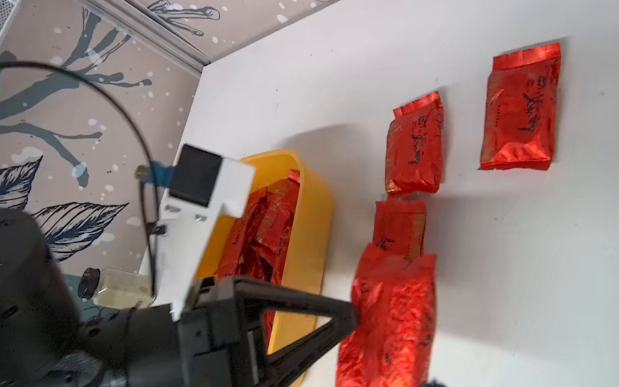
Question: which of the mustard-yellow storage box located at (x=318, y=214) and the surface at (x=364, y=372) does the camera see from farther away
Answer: The mustard-yellow storage box located at (x=318, y=214)

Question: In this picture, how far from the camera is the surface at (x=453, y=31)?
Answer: Approx. 16.7 inches

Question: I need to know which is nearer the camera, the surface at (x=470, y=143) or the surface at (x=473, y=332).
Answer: The surface at (x=473, y=332)

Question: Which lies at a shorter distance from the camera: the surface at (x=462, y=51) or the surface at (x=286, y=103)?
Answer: The surface at (x=462, y=51)

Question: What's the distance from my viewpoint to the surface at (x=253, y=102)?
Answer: Approx. 26.2 inches

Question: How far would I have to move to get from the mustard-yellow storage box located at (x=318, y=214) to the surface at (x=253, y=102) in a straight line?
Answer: Approx. 11.9 inches

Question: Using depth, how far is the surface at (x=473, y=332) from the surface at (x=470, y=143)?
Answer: Approx. 6.0 inches

